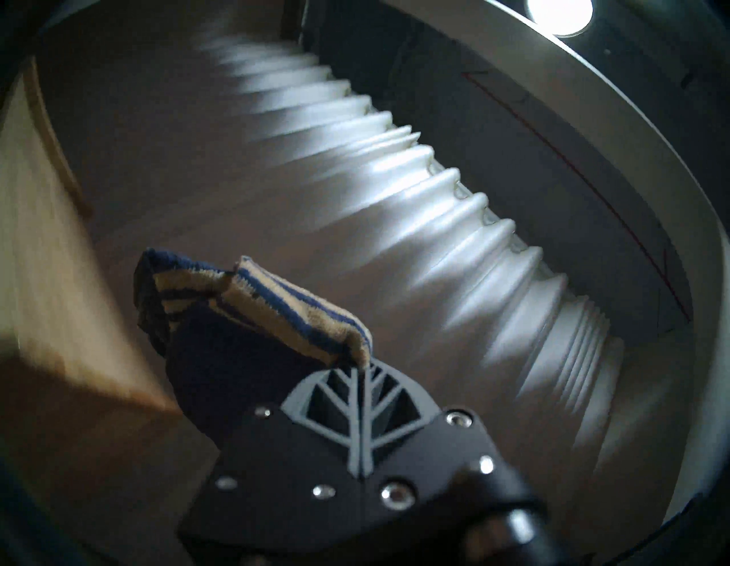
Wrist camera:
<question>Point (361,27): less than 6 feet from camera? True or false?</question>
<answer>false</answer>
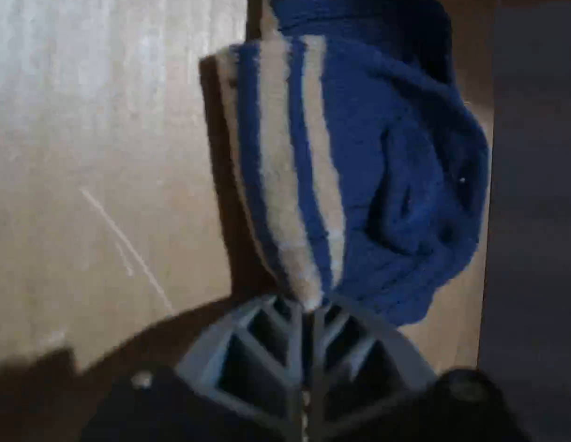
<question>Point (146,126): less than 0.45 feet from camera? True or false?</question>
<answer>true</answer>
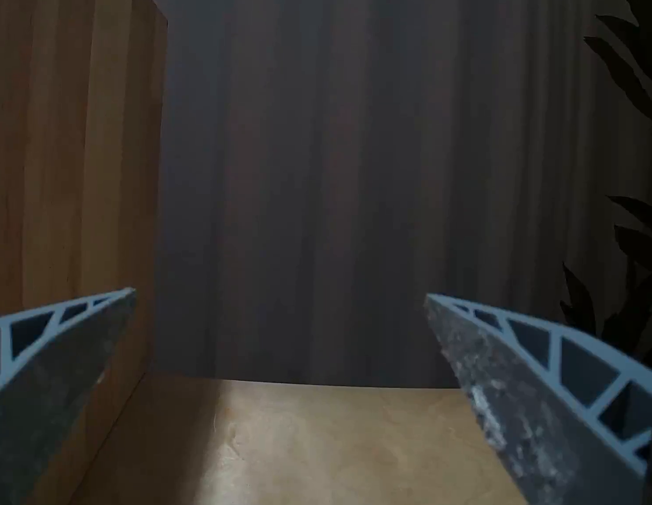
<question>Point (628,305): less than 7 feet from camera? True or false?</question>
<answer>true</answer>
